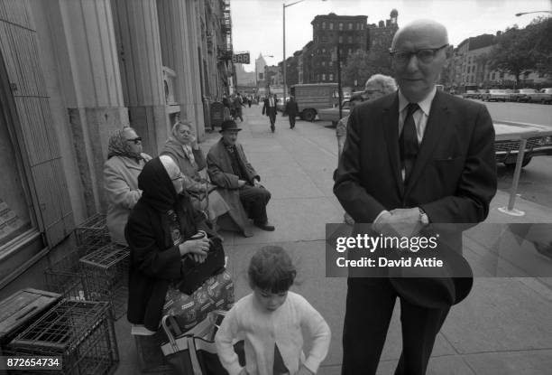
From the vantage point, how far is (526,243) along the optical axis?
4219 millimetres

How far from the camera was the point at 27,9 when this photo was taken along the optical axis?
3.28 m

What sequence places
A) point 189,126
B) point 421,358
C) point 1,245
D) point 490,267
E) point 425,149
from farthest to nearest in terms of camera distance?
point 189,126 > point 490,267 > point 1,245 > point 421,358 > point 425,149

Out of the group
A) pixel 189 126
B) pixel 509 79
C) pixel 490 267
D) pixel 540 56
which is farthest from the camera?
pixel 509 79

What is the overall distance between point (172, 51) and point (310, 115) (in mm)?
14383

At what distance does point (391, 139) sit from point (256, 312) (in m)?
1.07

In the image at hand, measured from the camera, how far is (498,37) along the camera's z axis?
6456 centimetres

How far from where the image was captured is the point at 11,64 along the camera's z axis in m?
3.01

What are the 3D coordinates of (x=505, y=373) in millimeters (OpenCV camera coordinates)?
(1587, 1285, 2410)

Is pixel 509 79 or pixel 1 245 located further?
pixel 509 79

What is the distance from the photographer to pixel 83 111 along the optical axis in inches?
165

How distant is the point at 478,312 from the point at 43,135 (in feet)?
14.4

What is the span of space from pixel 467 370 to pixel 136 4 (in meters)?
7.25

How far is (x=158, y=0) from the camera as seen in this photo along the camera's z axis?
9.73 m

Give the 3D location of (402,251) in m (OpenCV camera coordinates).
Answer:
(0.58, 0.29, 1.59)

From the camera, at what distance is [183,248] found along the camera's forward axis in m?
2.37

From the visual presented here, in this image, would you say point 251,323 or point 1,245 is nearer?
point 251,323

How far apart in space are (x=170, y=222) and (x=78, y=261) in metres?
1.43

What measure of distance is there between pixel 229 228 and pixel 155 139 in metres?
3.12

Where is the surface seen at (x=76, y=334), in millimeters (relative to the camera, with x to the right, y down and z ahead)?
(-1262, 928, 2201)

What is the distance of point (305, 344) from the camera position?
2.69 m

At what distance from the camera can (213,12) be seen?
28859 millimetres
